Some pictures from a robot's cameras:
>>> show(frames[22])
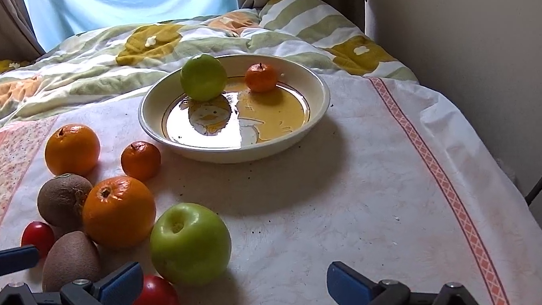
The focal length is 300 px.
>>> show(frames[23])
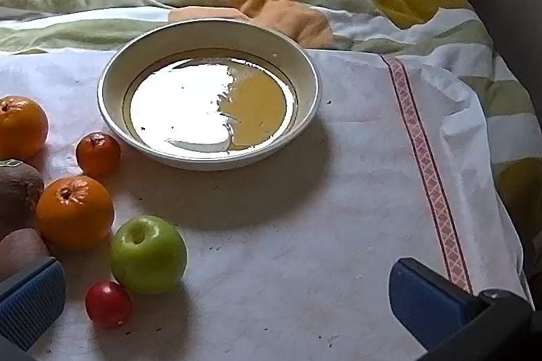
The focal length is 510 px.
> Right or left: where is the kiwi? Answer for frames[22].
Left
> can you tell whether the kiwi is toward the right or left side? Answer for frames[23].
Left
